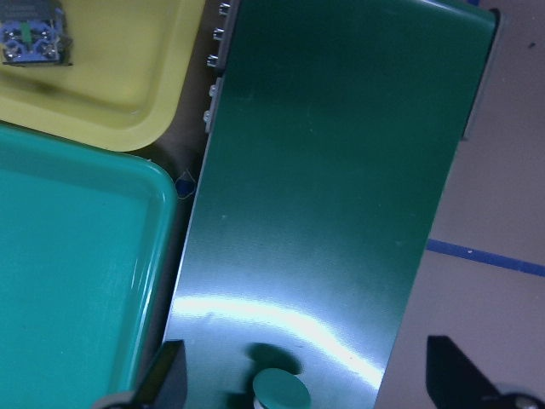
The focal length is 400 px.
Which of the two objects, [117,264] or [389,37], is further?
[117,264]

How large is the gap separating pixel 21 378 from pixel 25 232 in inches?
4.62

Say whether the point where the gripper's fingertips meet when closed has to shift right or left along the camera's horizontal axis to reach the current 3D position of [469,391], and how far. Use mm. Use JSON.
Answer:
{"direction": "right", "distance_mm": 44}

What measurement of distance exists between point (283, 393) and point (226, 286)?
72mm

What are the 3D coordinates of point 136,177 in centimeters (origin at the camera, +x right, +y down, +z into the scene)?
(-9.4, -1.8, 27.1)

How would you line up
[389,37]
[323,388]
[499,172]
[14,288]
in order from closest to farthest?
[389,37]
[323,388]
[14,288]
[499,172]

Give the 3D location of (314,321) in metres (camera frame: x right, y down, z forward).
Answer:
(0.026, 0.075, 0.253)

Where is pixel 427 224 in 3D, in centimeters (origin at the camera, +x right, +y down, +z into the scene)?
(9.6, 1.3, 25.0)

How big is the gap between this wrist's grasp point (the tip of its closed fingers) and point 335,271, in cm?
9.3

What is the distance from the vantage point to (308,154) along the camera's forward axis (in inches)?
9.19

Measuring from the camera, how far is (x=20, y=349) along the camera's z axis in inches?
11.75

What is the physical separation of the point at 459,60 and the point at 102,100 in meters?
0.232

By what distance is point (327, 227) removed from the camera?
243mm

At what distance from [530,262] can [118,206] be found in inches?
13.87

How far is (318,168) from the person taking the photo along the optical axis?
0.773ft

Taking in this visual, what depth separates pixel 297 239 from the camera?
242mm

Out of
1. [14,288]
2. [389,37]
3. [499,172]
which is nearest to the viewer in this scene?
[389,37]

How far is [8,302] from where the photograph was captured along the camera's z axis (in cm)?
29.0

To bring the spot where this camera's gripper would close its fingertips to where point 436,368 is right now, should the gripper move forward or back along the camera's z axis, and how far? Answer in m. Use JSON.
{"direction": "back", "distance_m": 0.024}

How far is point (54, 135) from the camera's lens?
10.06 inches

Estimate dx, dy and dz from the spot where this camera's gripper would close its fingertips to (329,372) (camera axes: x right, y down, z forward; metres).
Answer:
(0.024, 0.053, 0.101)

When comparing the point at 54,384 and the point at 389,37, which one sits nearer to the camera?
the point at 389,37

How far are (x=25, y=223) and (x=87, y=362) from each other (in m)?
0.117

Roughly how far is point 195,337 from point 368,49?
0.657 ft

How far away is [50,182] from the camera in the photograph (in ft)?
0.914

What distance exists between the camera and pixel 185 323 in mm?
242

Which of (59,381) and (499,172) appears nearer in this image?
(59,381)
